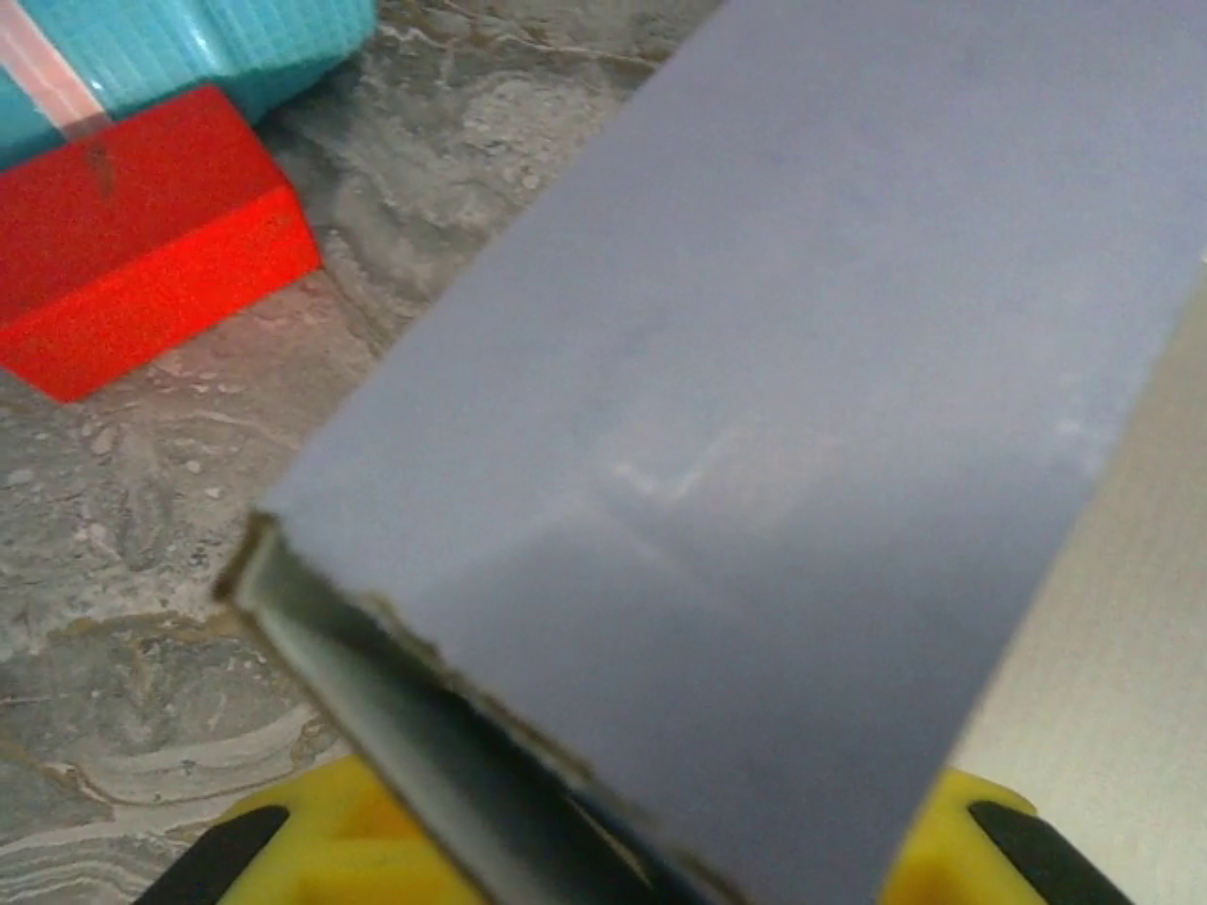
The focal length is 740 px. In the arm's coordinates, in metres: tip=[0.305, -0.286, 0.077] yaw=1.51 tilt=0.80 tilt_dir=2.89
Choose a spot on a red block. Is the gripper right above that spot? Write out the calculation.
Red block: pixel (144, 230)
Going straight down, the gripper lands at: (565, 723)
Error right in the image: about -0.082 m
Error up in the image: about 0.084 m
Image right, in the arm's axes = (cos(yaw), sin(yaw)) = (cos(1.51), sin(1.51)) = (0.061, 0.998)
Image up, in the arm's axes = (-sin(yaw), cos(yaw)) = (-0.998, 0.061)
Move = error right * image right + error up * image up = -0.082 * (0.061, 0.998) + 0.084 * (-0.998, 0.061) = (-0.089, -0.077) m
Target = tip + move = (0.305, -0.286) + (-0.089, -0.077) = (0.216, -0.363) m
Length of the move = sqrt((-0.089)^2 + (-0.077)^2) = 0.118 m
Lined up (within 0.02 m)? 0.118 >= 0.02, so no
